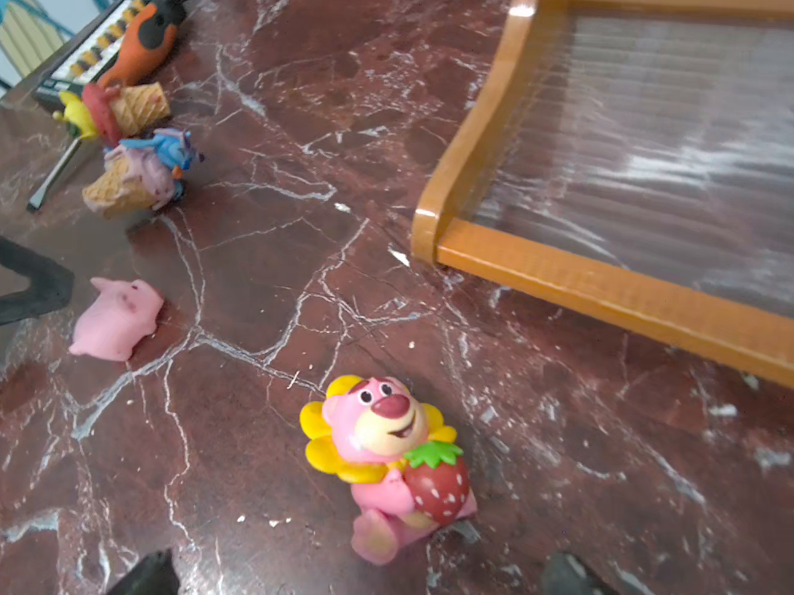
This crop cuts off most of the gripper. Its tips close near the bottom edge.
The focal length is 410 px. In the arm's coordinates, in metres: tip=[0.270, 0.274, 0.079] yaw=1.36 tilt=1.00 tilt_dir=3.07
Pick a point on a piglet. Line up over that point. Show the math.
Piglet: pixel (115, 322)
Spot straight below the gripper: (396, 579)
Error right in the image ≈ -0.139 m
Error up in the image ≈ 0.108 m
Image right, in the arm's axes = (cos(yaw), sin(yaw)) = (cos(1.36), sin(1.36)) = (0.209, 0.978)
Image up, in the arm's axes = (-sin(yaw), cos(yaw)) = (-0.978, 0.209)
Move = error right · image right + error up · image up = -0.139 · (0.209, 0.978) + 0.108 · (-0.978, 0.209) = (-0.135, -0.113) m
Goal = tip + move = (0.270, 0.274) + (-0.135, -0.113) = (0.135, 0.161) m
Length of the move = √((-0.135)² + (-0.113)²) = 0.176 m
Lined up before moving (within 0.02 m)? 0.176 ≥ 0.02, so no
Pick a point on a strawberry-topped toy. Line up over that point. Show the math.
Strawberry-topped toy: pixel (380, 437)
Spot straight below the gripper: (396, 579)
Error right in the image ≈ 0.001 m
Error up in the image ≈ 0.039 m
Image right, in the arm's axes = (cos(yaw), sin(yaw)) = (cos(1.36), sin(1.36)) = (0.209, 0.978)
Image up, in the arm's axes = (-sin(yaw), cos(yaw)) = (-0.978, 0.209)
Move = error right · image right + error up · image up = 0.001 · (0.209, 0.978) + 0.039 · (-0.978, 0.209) = (-0.038, 0.009) m
Goal = tip + move = (0.270, 0.274) + (-0.038, 0.009) = (0.232, 0.283) m
Length of the move = √((-0.038)² + 0.009²) = 0.039 m
Lined up before moving (within 0.02 m)? 0.039 ≥ 0.02, so no
